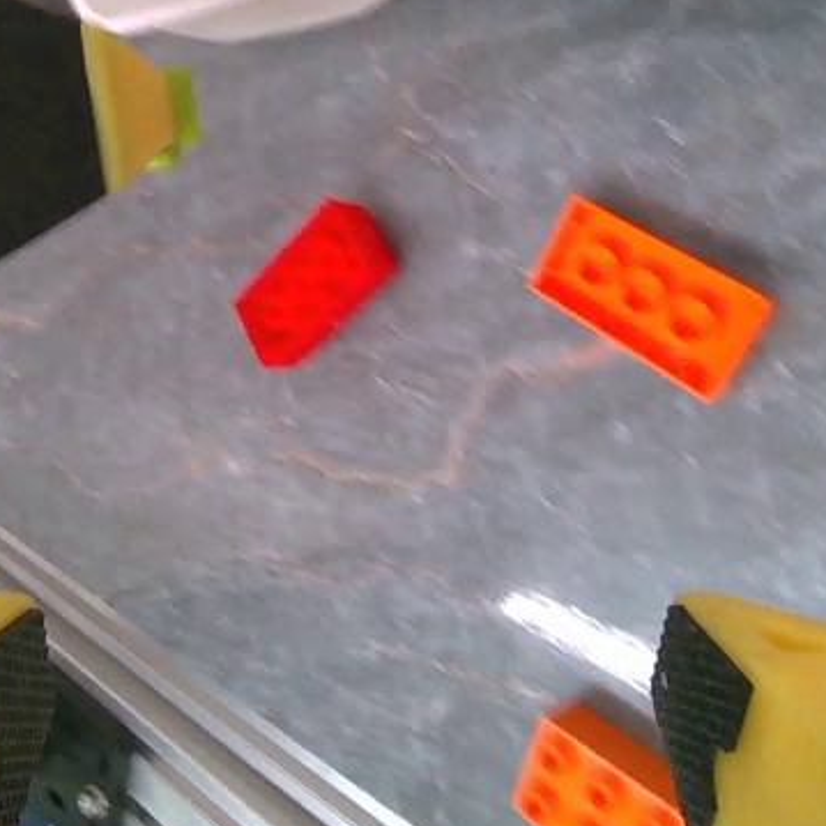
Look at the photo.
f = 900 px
Prompt: Which way in the image should the red lego seen at column 320, row 279 be dragged so it ends up nearer the orange brick seen at column 672, row 309, left or right?
Response: right

Prompt: To centre the orange brick seen at column 672, row 309 in the photo, should the camera be panned left or right?
Response: right

